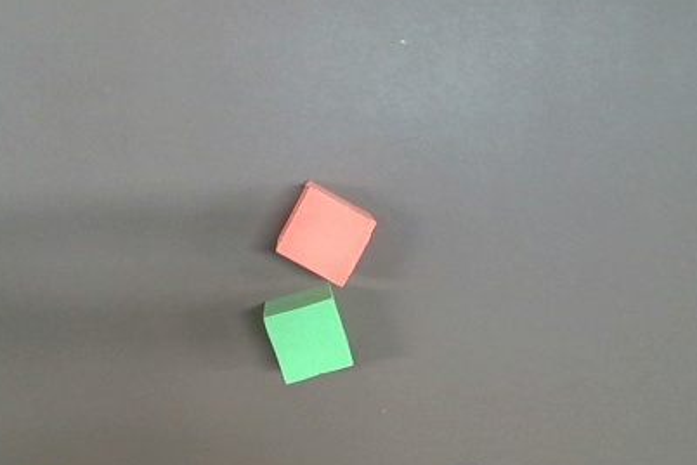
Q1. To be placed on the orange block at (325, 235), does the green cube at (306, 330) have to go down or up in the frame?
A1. Up.

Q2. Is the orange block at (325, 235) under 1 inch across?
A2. No.

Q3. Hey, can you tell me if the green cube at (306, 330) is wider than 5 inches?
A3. No.

